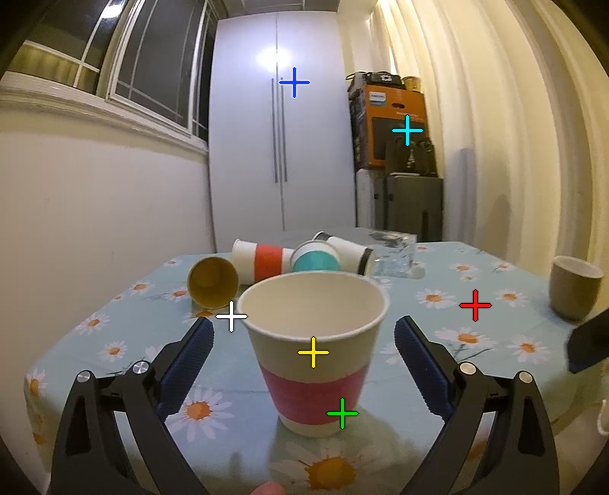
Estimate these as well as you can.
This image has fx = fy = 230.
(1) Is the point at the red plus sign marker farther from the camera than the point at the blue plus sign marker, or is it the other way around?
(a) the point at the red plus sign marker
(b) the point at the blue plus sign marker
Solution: b
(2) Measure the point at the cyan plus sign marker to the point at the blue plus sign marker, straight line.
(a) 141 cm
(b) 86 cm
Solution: b
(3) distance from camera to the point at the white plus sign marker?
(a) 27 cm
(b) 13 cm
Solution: a
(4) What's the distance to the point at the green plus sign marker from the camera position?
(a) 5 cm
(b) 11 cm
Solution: b
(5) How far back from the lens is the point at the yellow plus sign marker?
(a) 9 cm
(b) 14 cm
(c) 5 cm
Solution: a
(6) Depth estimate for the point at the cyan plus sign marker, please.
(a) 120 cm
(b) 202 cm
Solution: a
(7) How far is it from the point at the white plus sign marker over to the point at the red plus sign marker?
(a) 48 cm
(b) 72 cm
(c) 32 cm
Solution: c
